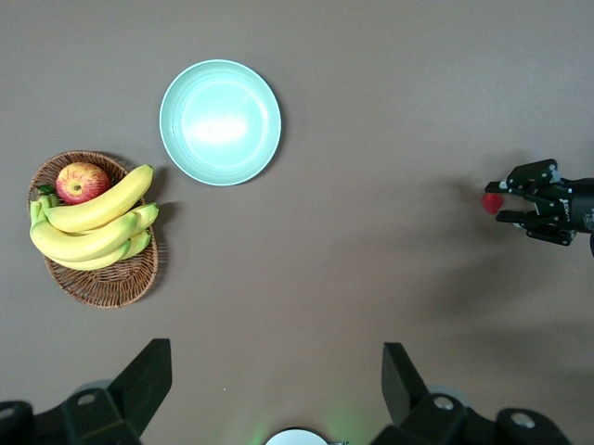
Comparing the point at 108,295 with the point at 449,414, the object at greater depth is the point at 108,295.
Taking depth into account, the point at 133,200 and the pale green plate at 220,123 are 18.8 centimeters apart.
The picture puts the point at 469,19 at a depth of 56.3 centimeters.
